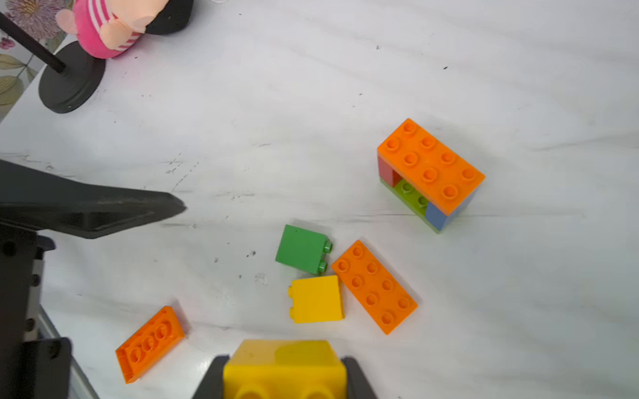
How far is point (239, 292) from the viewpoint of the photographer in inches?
10.99

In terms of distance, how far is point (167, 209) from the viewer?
12.2 cm

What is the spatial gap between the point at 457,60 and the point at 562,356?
0.23 meters

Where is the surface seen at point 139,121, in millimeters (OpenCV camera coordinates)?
(-226, -91, 371)

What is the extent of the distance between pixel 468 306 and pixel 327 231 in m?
0.12

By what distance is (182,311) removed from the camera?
0.932 ft

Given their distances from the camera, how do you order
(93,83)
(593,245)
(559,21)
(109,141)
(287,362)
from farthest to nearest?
(93,83) → (109,141) → (559,21) → (593,245) → (287,362)

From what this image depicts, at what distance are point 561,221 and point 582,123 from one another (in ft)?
0.26

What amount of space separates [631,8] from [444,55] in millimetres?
142

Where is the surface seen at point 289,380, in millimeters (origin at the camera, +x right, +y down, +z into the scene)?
(-8, 42, 78)

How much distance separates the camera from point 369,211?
28.0 centimetres

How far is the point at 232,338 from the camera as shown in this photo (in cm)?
26.7

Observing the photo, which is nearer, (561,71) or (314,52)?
(561,71)

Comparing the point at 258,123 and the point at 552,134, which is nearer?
the point at 552,134

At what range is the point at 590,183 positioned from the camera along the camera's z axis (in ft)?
0.84

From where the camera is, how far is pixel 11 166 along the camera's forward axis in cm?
10.1

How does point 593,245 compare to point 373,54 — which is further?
point 373,54

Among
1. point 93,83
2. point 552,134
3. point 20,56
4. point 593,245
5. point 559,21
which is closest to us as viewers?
point 593,245

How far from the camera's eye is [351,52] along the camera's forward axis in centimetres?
33.7

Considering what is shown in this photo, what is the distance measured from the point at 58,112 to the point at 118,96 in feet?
0.35

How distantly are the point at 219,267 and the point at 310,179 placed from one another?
0.12 meters

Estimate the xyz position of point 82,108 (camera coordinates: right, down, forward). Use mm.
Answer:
(-329, -118, 403)

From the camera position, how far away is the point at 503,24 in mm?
311
